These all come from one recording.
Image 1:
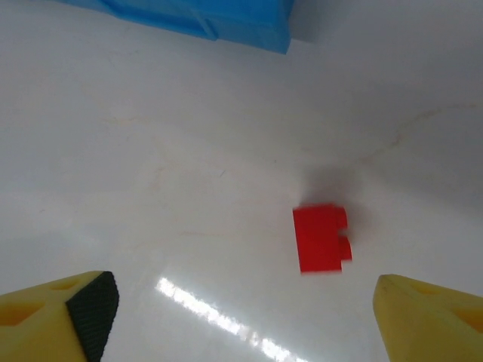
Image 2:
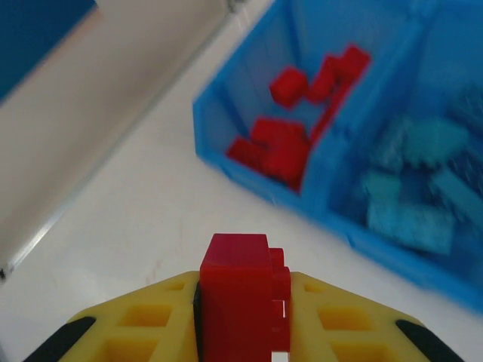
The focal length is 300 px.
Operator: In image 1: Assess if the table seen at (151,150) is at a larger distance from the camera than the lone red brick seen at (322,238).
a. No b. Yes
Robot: b
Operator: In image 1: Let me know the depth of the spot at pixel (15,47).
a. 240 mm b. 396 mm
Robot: a
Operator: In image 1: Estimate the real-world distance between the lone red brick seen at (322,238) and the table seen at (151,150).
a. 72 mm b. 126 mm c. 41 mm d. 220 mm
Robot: b
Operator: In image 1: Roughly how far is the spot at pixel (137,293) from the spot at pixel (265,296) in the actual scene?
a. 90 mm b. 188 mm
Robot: a
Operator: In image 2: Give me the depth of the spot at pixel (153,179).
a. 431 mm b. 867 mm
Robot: a
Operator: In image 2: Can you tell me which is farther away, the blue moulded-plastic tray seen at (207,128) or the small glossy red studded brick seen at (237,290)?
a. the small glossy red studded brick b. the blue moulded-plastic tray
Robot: b
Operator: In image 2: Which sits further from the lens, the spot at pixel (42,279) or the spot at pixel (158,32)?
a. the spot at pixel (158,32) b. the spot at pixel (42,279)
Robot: a
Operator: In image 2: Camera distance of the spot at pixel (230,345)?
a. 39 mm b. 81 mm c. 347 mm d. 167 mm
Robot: b
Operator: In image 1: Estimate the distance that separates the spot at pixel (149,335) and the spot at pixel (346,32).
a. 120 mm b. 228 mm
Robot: b
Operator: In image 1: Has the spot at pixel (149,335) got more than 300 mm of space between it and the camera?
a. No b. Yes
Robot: a
